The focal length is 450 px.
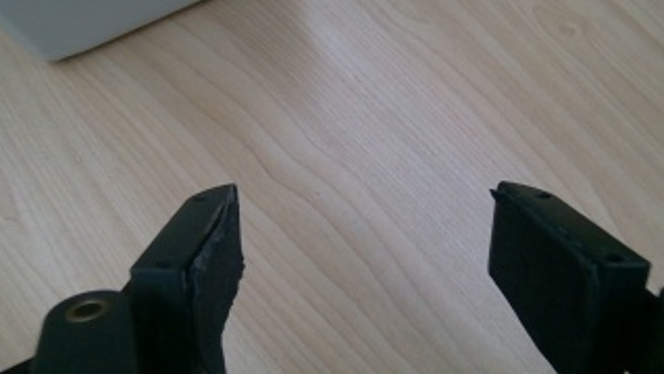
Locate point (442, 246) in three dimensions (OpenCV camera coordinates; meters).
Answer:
(0.054, 0.029, 0.222)

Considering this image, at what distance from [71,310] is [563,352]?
0.078m

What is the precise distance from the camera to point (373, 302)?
0.213 m

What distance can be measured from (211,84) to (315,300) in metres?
0.123

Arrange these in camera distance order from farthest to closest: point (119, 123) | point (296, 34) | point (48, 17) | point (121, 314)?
point (296, 34)
point (119, 123)
point (48, 17)
point (121, 314)

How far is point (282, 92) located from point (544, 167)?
0.143 metres

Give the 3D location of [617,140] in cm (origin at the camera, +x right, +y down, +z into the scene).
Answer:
(15.5, -2.6, 24.5)

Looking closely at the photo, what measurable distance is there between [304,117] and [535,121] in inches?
4.91

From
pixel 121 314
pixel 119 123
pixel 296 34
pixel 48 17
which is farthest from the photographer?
pixel 296 34

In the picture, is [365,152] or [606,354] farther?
[365,152]

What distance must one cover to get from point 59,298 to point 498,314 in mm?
204

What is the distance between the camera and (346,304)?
0.695ft

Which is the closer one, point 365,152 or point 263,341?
point 263,341

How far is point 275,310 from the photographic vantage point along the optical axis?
20.9cm

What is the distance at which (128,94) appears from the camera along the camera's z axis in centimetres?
23.2

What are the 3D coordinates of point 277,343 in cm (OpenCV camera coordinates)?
(-2.4, 7.1, 20.5)

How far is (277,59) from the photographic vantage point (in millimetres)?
243

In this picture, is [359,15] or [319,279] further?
[359,15]

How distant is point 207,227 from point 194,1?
0.198 metres

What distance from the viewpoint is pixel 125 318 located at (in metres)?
0.063

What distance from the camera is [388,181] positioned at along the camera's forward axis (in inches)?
9.03

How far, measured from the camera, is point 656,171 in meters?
0.242

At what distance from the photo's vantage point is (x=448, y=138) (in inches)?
9.37
